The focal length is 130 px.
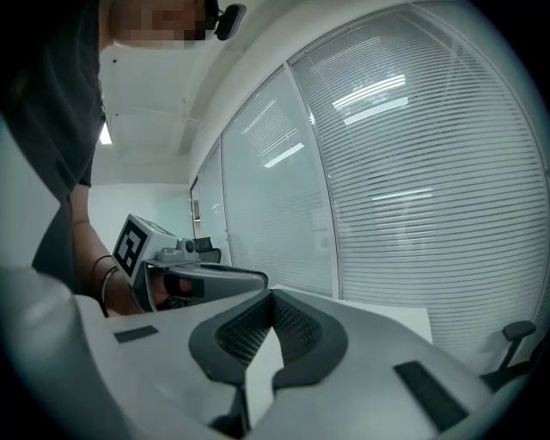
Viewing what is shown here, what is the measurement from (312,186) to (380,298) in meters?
0.605

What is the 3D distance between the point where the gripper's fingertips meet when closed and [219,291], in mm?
51

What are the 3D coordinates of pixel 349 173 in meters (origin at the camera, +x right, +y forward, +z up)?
(0.318, 0.496, 0.214)

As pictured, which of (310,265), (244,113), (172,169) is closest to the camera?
(310,265)

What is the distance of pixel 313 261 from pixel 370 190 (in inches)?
17.04

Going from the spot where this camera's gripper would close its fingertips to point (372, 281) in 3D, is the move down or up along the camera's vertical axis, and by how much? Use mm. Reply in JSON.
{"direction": "down", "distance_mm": 194}

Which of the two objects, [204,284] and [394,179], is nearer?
[204,284]

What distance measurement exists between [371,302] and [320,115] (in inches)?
36.65

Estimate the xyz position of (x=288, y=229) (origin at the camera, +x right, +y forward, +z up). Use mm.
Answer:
(75, 753, -36)

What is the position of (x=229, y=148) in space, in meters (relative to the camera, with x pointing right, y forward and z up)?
(-0.491, 1.220, 0.790)

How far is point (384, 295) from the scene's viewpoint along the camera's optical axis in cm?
40.2

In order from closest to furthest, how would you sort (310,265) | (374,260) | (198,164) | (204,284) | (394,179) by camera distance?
(204,284) → (394,179) → (374,260) → (310,265) → (198,164)

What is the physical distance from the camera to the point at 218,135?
1362mm

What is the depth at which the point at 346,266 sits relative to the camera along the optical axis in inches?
20.81

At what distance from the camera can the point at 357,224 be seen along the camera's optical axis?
0.492 meters

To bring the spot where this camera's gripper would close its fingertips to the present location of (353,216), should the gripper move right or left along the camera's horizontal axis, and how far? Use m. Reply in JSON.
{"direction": "right", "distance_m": 0.338}

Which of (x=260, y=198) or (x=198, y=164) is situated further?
(x=198, y=164)

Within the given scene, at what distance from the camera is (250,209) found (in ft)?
3.281

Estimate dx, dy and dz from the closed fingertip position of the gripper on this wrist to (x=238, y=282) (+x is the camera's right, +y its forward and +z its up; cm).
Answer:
(-3.1, 1.8, -0.8)

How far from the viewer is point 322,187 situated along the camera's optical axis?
1.844ft

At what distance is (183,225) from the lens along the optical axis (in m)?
2.538

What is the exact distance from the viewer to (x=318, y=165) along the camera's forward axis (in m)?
0.565

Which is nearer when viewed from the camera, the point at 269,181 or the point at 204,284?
the point at 204,284

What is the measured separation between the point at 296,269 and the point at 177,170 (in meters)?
3.402

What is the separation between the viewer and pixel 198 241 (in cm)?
138.1

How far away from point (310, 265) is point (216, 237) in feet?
4.271

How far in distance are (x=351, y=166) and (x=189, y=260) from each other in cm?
62.7
